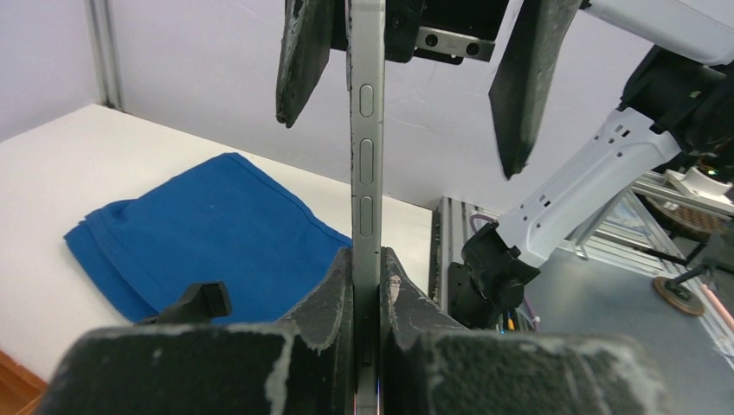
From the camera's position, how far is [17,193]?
1.662 feet

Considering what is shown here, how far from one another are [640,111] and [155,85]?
2.702ft

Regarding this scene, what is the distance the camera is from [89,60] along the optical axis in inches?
27.58

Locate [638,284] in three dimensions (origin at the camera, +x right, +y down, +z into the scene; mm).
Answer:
(519, 150, 725)

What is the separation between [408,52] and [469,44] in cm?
3.0

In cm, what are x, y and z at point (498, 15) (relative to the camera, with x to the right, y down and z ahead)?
(6.0, -9.2, 17.7)

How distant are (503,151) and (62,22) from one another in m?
0.815

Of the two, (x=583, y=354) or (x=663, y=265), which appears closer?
(x=583, y=354)

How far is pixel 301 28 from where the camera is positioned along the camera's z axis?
0.116 metres

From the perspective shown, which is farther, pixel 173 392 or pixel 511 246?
pixel 511 246

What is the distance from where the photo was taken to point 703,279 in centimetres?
78.1

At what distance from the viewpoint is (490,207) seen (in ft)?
2.627

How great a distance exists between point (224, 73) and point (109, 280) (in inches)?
17.93

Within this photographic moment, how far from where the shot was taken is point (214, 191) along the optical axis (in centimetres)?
54.3

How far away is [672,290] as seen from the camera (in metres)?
0.723

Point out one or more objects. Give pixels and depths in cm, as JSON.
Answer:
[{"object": "phone", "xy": [367, 156], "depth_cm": 8.8}]

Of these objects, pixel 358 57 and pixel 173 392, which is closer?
pixel 173 392

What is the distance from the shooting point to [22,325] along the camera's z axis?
37.8 cm
